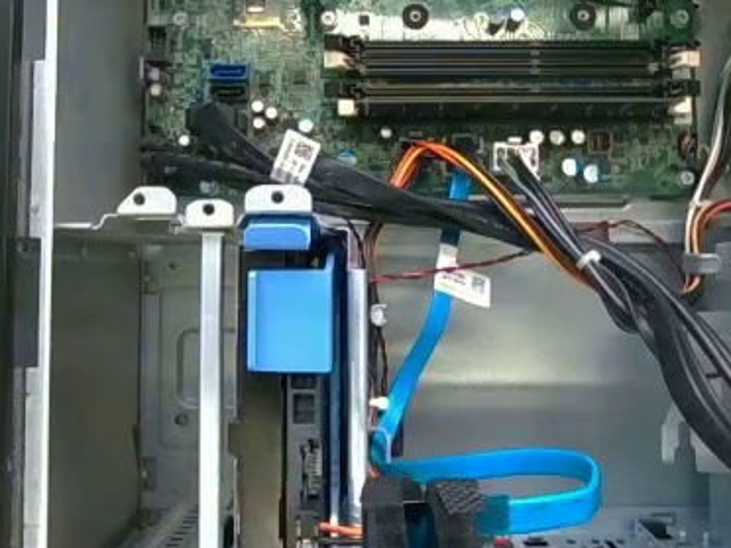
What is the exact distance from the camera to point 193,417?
0.358m

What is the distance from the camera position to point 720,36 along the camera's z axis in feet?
1.142

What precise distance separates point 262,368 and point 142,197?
0.054 meters

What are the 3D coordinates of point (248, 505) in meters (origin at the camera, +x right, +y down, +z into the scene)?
(-0.031, 0.060, 0.208)

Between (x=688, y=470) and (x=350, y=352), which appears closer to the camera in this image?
(x=350, y=352)

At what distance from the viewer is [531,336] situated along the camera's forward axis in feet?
1.185

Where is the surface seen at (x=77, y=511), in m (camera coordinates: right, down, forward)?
(-0.094, 0.078, 0.261)

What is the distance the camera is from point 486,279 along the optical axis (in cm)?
30.6

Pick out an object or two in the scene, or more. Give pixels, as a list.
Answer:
- cables (529, 222)

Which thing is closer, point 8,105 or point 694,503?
point 8,105

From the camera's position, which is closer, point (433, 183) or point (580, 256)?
point (580, 256)

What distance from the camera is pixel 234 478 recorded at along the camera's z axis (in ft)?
0.681

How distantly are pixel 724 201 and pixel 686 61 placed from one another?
61 mm

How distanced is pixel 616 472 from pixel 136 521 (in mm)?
212

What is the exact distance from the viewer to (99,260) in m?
0.297

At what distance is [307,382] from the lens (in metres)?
0.208

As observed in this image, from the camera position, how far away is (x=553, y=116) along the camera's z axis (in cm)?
33.2

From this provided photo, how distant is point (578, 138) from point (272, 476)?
20.1 cm
